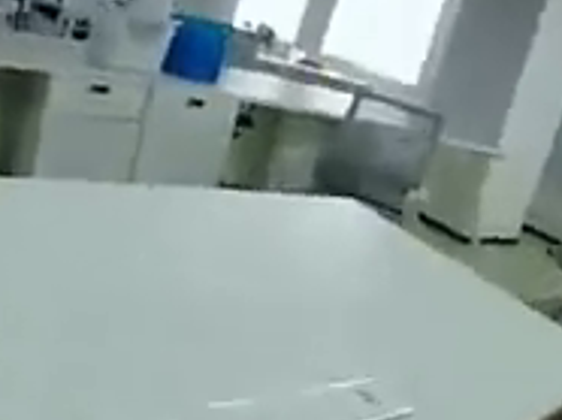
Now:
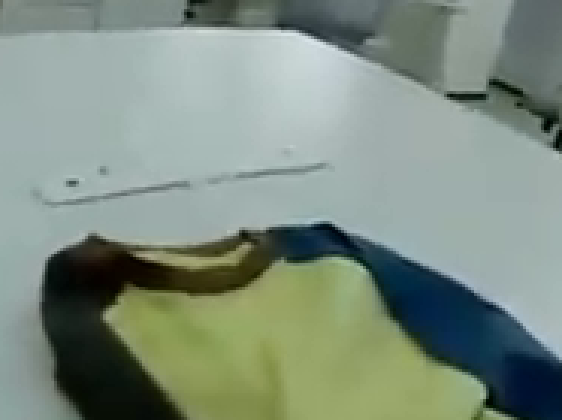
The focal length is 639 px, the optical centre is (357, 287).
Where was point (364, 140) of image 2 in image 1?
[443, 372]
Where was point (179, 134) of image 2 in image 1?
[251, 365]
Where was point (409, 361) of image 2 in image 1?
out of view
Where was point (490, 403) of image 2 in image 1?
out of view
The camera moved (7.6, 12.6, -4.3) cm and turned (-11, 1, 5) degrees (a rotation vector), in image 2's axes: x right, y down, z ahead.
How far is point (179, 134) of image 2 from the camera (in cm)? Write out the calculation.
Match in image 1: (251, 365)
Lens distortion: too large to triangulate
Estimated depth: about 62.8 cm
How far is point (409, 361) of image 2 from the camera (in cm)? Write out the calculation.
Match in image 1: out of view, so can't triangulate
Estimated depth: about 36.8 cm
